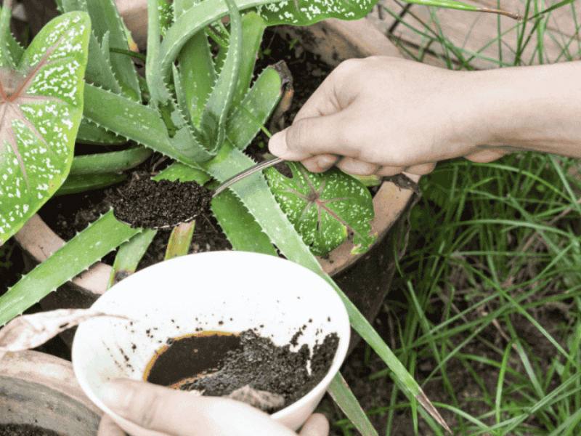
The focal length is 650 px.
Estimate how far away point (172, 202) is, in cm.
43.6
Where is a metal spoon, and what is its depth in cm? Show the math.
Position in the image: (196, 211)
Edge pixels: (123, 222), (282, 161)
Apparent size = √((282 - 123)² + (222 - 161)²) = 170 px
Physical size ≈ 11.7 cm
Distance = focal length · physical size / apparent size = 650 · 11.7 / 170 = 44.7 cm
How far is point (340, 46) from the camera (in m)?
0.558
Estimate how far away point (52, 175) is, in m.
0.388
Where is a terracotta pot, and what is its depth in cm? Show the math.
Position in the image: (340, 261)
Edge pixels: (33, 261), (416, 177)
Apparent size = √((416 - 33)² + (261 - 177)²) = 392 px
Physical size ≈ 29.4 cm
Distance = focal length · physical size / apparent size = 650 · 29.4 / 392 = 48.8 cm
